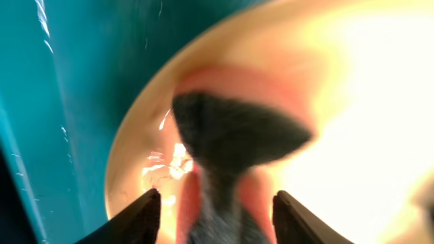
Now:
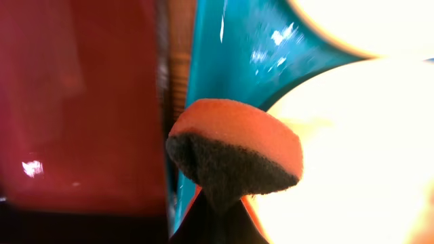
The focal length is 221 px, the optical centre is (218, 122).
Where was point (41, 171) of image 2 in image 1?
out of view
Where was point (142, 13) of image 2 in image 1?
out of view
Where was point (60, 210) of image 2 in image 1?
out of view
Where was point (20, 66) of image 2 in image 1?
out of view
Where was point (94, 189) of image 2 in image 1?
out of view
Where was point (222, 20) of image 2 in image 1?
out of view
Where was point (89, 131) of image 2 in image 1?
out of view
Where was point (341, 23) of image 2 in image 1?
out of view
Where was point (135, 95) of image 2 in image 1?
out of view
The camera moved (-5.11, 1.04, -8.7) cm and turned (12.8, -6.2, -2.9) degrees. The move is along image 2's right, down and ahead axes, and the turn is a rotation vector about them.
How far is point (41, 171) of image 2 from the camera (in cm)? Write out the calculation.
Same point in image 1: out of view, so can't triangulate
Estimated depth ≈ 21.0 cm
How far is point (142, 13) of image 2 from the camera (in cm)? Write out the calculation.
Same point in image 1: out of view, so can't triangulate
Estimated depth ≈ 16.8 cm
